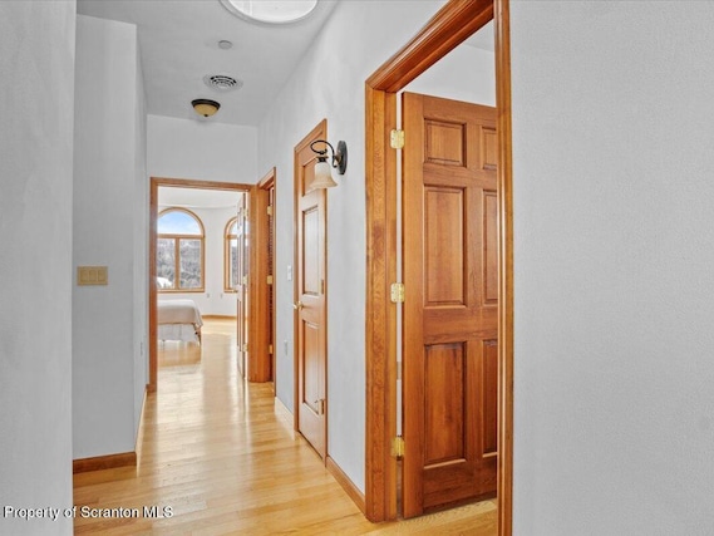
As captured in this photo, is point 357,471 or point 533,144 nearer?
point 533,144

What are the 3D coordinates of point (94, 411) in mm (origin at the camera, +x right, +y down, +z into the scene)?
(-1668, 909, 2708)

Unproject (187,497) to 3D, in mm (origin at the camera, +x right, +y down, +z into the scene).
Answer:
(-912, 1236, 2296)

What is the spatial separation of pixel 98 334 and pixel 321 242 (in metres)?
1.53

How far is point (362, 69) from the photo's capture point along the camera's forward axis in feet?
7.40

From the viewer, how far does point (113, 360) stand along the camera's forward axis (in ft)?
9.03

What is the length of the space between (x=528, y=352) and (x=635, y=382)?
30 centimetres

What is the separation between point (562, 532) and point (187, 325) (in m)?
6.66

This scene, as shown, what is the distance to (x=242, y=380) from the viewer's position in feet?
15.6

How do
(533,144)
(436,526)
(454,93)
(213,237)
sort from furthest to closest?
(213,237), (454,93), (436,526), (533,144)

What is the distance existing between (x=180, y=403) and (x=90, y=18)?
309 centimetres

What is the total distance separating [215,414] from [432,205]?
2657 millimetres

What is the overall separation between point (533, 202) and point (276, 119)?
11.2ft

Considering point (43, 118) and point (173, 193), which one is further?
point (173, 193)

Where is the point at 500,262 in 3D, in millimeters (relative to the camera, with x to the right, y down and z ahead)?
(420, -15, 1260)

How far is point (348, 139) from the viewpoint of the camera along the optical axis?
2.42m

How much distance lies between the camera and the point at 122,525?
2.06 meters

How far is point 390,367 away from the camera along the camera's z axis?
83.4 inches

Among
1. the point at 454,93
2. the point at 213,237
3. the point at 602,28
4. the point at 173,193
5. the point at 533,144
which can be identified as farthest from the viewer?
the point at 213,237

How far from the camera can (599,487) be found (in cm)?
96

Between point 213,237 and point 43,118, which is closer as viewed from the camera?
point 43,118

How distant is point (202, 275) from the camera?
35.0ft

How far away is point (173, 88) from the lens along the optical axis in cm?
388
